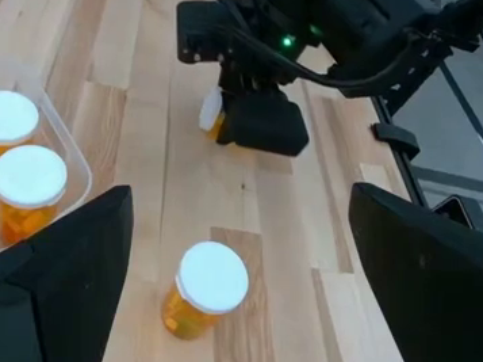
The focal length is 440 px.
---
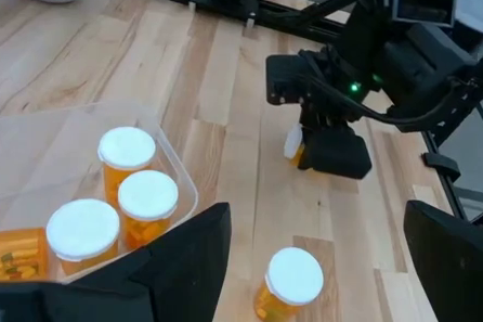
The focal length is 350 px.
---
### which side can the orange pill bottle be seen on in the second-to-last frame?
Left

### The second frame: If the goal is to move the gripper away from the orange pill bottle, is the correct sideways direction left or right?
Right

